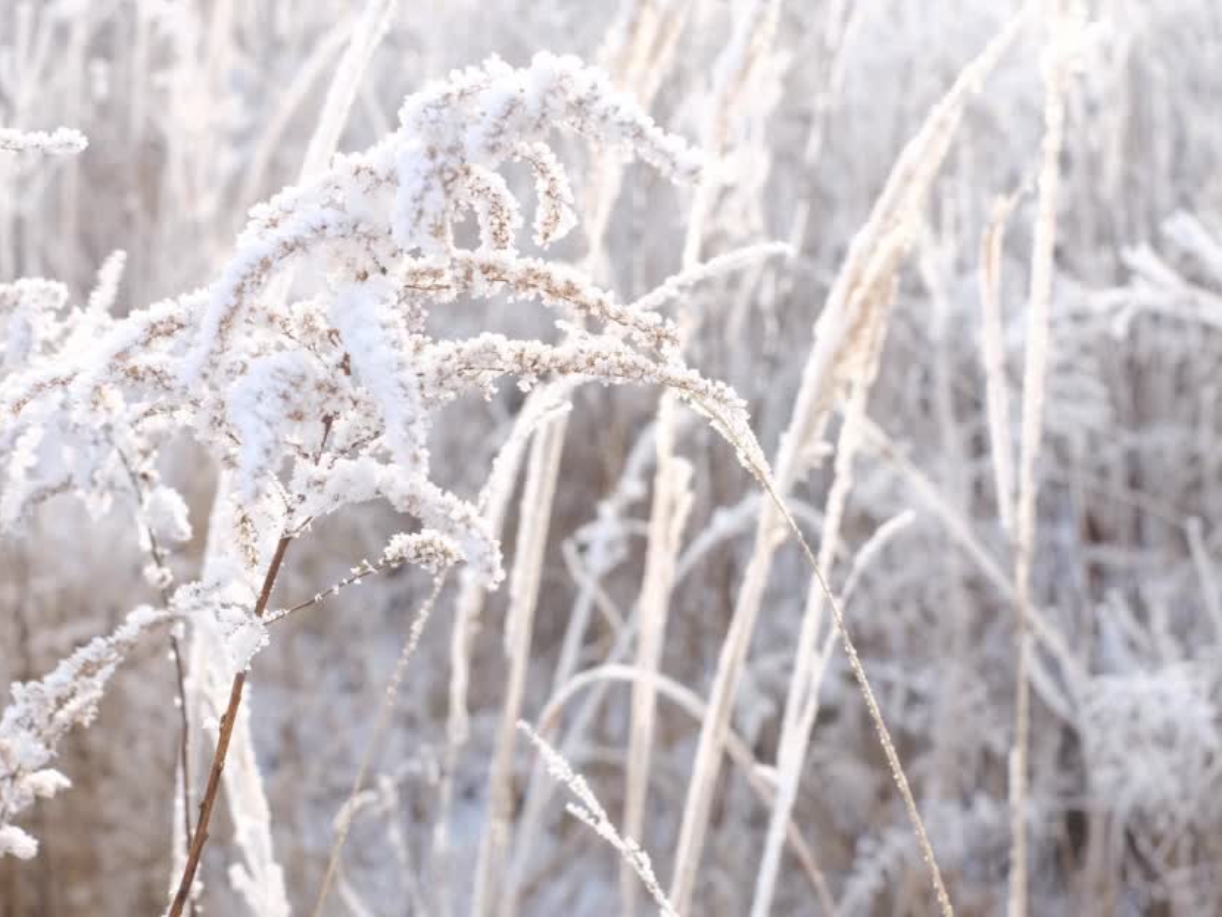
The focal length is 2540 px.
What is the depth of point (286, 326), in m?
0.767
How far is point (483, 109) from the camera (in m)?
0.729
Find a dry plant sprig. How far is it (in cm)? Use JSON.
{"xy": [354, 327], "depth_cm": 71.9}
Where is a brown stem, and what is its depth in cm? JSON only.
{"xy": [231, 710], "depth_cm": 81.9}
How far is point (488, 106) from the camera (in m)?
0.728
